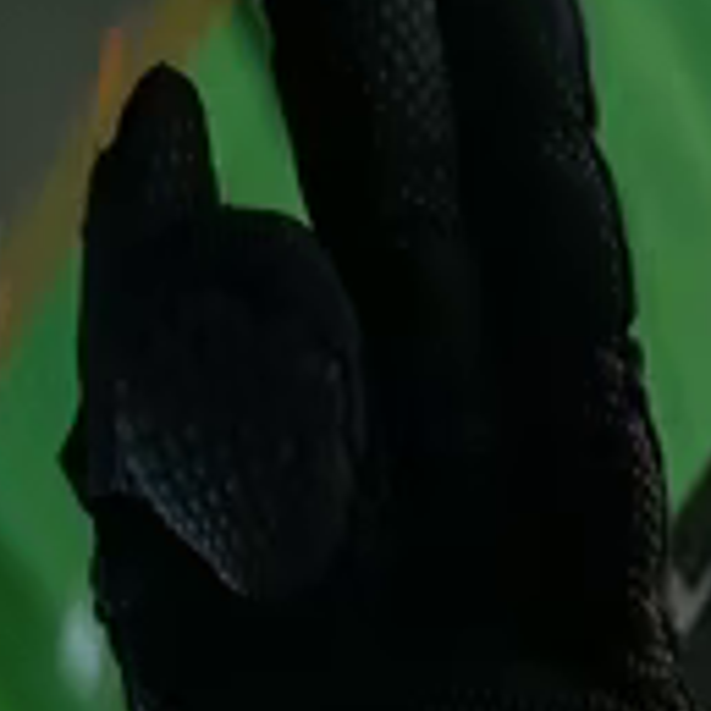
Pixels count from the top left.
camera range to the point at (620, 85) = 1.21 m
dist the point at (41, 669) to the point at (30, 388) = 0.32 m
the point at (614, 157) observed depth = 1.22 m
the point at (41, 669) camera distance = 1.33 m
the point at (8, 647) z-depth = 1.32 m
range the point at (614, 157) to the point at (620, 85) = 0.08 m
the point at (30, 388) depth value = 1.31 m
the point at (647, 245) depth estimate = 1.24 m
